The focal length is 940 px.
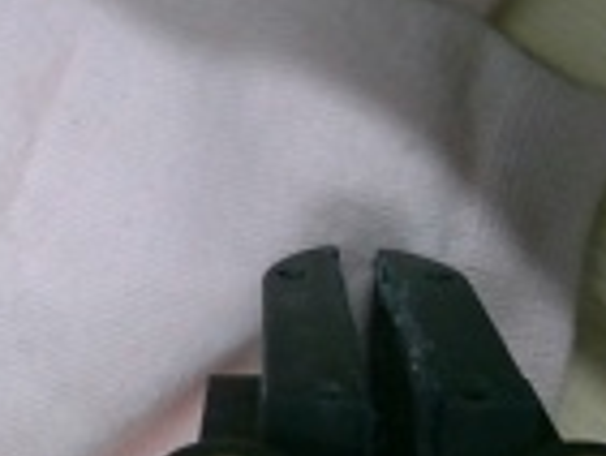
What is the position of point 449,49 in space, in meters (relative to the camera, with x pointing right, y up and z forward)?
(0.015, 0.018, 0.097)

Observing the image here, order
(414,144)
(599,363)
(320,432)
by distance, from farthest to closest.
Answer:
1. (599,363)
2. (414,144)
3. (320,432)

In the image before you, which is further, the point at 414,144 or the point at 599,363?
the point at 599,363

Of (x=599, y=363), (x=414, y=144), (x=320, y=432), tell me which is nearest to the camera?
(x=320, y=432)

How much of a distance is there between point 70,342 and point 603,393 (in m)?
0.067

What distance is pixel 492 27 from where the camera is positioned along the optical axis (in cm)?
10.4

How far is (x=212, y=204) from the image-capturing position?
0.318 feet

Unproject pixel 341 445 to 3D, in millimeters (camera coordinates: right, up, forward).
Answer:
(3, -17, 74)

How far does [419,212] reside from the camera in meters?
0.097

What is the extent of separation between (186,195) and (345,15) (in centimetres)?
2.5

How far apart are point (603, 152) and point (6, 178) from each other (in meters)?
0.069

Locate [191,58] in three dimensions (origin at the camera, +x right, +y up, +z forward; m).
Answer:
(-0.012, 0.018, 0.098)

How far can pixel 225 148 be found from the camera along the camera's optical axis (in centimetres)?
9.7

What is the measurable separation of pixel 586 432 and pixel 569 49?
4.8 cm

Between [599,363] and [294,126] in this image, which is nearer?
[294,126]

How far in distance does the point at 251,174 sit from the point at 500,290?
28 mm

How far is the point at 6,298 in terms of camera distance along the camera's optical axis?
9.7cm

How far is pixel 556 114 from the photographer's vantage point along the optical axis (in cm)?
10.3

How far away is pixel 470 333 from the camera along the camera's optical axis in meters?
0.083

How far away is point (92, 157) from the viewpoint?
0.321ft

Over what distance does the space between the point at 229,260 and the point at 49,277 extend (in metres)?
0.019

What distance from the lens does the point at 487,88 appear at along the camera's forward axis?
0.321 feet

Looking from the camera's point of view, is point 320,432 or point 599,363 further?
point 599,363
